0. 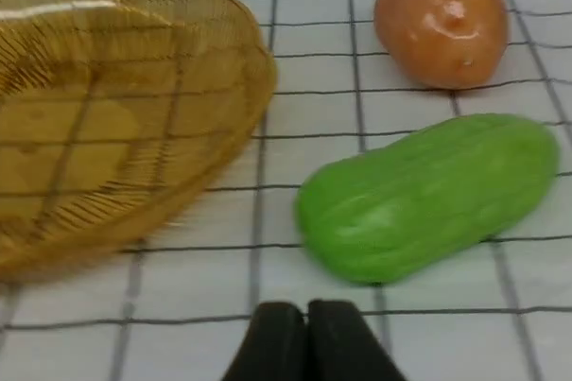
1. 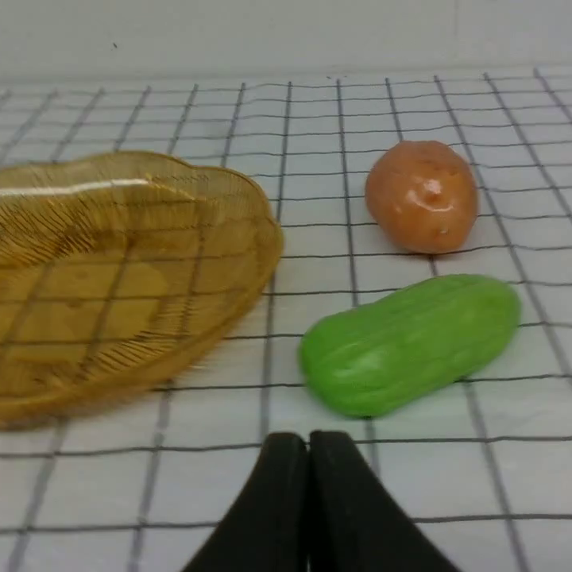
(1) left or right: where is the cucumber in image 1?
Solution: right
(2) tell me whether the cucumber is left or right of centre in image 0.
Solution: right
